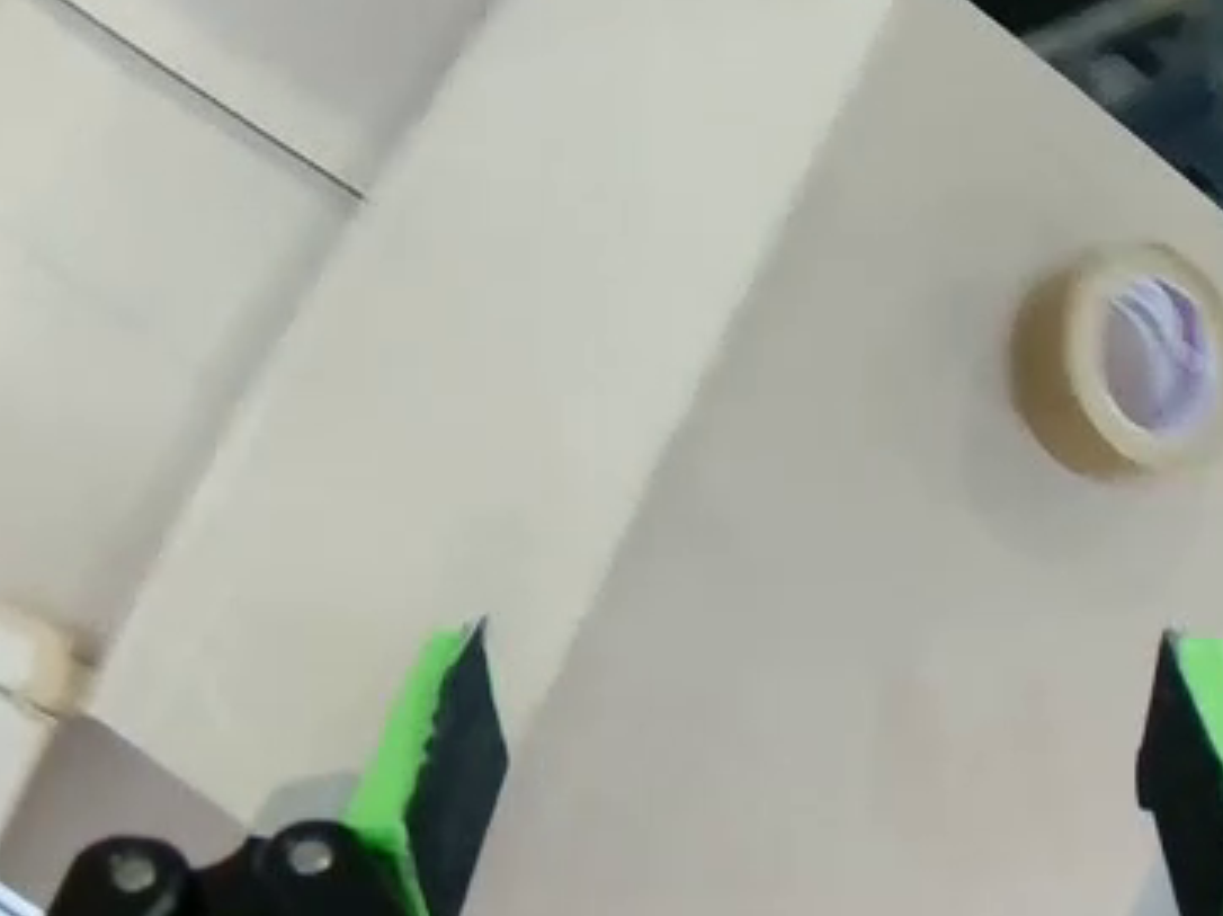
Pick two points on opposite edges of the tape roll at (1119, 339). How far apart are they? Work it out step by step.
Physical span ~ 10.5 cm
Edges: (1125, 251), (1125, 471)
Span in the image = 471 - 251 = 220 px
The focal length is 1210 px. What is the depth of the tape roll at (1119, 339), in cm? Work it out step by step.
Depth = focal length * physical span / span in the image = 1210 * 10.5 / 220 = 57.8 cm
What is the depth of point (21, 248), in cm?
42.3
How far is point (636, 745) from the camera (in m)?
0.481
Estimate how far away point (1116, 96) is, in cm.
161.6
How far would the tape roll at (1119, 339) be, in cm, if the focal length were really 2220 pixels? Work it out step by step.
Depth = focal length * physical span / span in the image = 2220 * 10.5 / 220 = 106.0 cm
